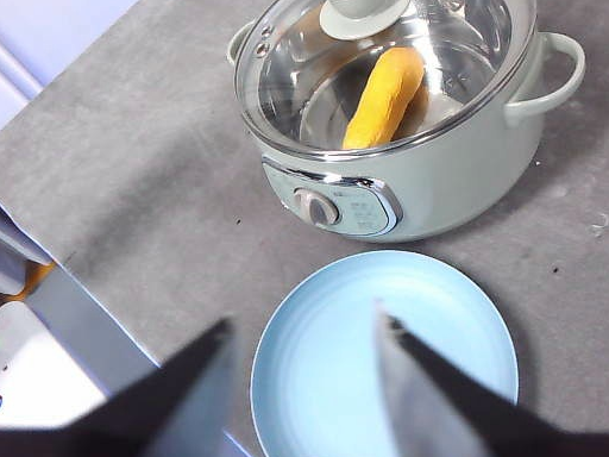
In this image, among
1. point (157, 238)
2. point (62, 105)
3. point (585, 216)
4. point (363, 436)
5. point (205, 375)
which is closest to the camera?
point (205, 375)

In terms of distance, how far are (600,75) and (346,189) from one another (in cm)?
28.0

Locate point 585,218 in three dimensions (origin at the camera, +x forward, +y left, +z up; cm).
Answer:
(42.4, -22.3, 0.8)

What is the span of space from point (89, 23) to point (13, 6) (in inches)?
6.87

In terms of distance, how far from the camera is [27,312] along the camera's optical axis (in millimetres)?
601

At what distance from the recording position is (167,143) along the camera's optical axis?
66.8cm

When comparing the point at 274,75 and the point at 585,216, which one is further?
the point at 274,75

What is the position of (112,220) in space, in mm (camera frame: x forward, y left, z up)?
(628, 223, 9)

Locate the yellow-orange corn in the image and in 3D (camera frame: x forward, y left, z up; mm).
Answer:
(385,98), at (455, -69, 111)

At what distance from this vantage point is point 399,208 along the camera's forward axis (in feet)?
1.314

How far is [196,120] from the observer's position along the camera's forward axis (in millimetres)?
670

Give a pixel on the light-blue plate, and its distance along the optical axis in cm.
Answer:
(330, 356), 43.8 cm

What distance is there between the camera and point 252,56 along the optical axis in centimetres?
47.0

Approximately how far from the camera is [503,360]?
37.8 cm

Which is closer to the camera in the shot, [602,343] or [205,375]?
[205,375]

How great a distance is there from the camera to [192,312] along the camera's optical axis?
0.519 metres

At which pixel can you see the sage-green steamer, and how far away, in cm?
(443, 177), 38.3 cm

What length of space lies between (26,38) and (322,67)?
3.781 ft

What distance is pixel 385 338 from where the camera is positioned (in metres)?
0.115

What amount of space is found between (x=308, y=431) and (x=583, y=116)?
0.356m
